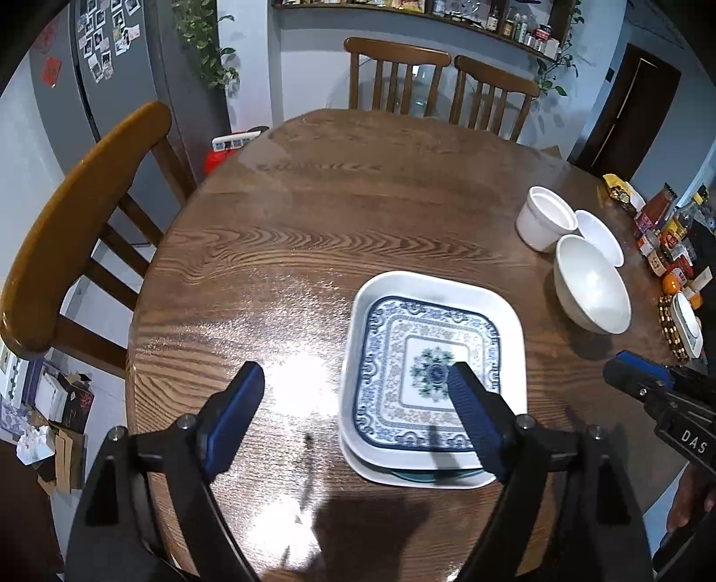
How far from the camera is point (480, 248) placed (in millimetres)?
318

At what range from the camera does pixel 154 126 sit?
29.3cm

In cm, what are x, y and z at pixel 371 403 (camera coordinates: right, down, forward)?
(0.8, 7.8, 18.4)

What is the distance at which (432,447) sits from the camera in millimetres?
173

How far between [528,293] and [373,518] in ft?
0.949

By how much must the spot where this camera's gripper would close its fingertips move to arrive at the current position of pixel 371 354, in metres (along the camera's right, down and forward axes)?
(0.009, 0.011, 0.071)

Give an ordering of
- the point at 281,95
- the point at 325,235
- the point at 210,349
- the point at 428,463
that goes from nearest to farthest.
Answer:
the point at 428,463 → the point at 210,349 → the point at 325,235 → the point at 281,95

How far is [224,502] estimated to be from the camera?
0.151 m

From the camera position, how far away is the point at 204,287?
0.835 feet

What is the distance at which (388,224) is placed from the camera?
0.322 metres

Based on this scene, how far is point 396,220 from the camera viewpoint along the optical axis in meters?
0.328

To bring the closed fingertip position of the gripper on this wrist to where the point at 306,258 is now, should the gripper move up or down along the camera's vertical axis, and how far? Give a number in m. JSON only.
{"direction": "up", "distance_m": 0.071}

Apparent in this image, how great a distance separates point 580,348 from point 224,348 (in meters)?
0.395

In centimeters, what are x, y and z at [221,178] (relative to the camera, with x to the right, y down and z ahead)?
(-21.2, -17.6, 35.6)

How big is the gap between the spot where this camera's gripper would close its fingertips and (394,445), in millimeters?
86

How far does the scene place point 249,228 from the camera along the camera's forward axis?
11.89 inches

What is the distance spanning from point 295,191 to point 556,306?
1.222 ft

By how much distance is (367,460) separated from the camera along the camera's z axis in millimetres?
152

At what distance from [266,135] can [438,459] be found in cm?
54.4

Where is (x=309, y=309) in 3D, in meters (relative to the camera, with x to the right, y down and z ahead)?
(-0.047, 0.015, 0.253)

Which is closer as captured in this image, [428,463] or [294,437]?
[428,463]

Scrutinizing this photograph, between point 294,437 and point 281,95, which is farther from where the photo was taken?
point 281,95

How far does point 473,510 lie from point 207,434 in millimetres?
221

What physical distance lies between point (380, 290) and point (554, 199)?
0.319 m

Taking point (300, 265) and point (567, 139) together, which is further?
point (567, 139)

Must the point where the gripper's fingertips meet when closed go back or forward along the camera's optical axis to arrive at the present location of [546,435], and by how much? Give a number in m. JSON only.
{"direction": "back", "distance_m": 0.067}

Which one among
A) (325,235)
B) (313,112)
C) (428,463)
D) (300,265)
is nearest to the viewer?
(428,463)
